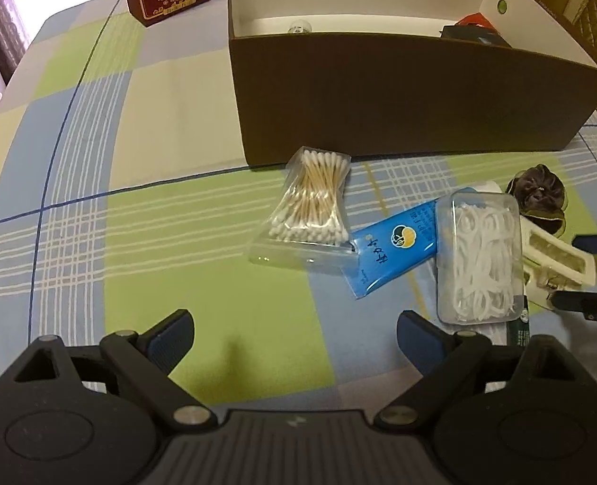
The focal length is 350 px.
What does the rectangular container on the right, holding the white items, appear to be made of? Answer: It appears to be made of clear plastic.
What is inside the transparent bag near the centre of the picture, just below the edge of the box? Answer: The bag contains cotton swabs.
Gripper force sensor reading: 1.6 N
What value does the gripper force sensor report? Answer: 1.6 N
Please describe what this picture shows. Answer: A black robotic gripper is positioned over a checked tablecloth on which small items, including cotton swabs, a blue packet and a clear container of white items, lie in front of a brown box.
From the camera, how far is the surface at <237, 149>, in cm? A rough figure will do. Leave out the unit. Answer: 29
